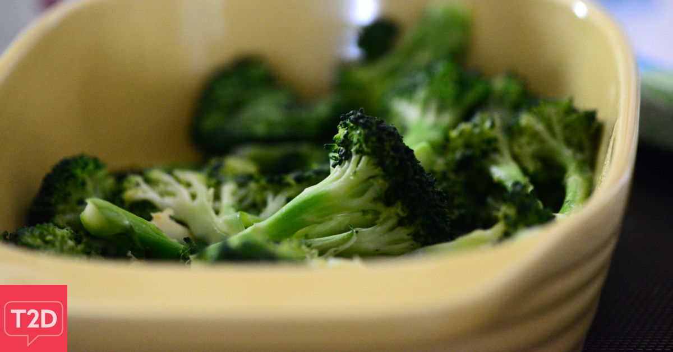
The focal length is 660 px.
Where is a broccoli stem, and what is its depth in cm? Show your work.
Pixel: (323, 204)
Edges: (231, 238), (376, 174)
Size in the image = √((376 − 231)² + (238 − 174)²) = 158 px
Actual size ≈ 4.0 cm
Depth = focal length × actual size / size in the image = 660 × 4.0 / 158 = 16.7 cm
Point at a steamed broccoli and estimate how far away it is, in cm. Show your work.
Pixel: (358, 200)
Edges: (206, 250), (431, 177)
Size in the image = √((431 − 206)² + (250 − 177)²) = 237 px
Actual size ≈ 5.9 cm
Depth = focal length × actual size / size in the image = 660 × 5.9 / 237 = 16.4 cm
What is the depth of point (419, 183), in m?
0.166
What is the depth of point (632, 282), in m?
0.216
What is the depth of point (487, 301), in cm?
12.1
